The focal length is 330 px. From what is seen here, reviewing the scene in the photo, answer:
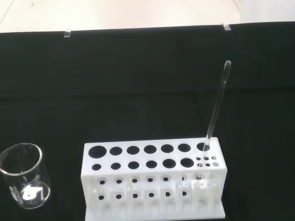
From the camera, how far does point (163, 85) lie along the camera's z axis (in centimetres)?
83.2

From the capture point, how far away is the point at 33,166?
1.705 ft

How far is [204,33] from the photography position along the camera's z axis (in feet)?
3.398

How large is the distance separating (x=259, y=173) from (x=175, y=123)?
199 mm

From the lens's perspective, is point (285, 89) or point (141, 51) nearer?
point (285, 89)

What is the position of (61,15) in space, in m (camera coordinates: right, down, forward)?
(-0.719, -0.801, 2.802)

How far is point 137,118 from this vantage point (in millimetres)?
739

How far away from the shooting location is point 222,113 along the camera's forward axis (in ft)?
2.470

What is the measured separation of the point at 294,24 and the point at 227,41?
0.252 metres

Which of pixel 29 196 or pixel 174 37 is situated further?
pixel 174 37

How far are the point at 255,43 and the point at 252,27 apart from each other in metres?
0.102

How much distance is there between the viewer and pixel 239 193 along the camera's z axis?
593mm

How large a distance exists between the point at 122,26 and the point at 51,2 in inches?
30.89

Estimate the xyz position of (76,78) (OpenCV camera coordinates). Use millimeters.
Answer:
(-181, -82, 854)

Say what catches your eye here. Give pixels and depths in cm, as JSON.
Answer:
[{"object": "white test tube rack", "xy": [152, 179], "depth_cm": 53.5}]

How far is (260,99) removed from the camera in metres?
0.791

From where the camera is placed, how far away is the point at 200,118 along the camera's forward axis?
2.434ft

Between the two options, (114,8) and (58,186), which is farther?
(114,8)
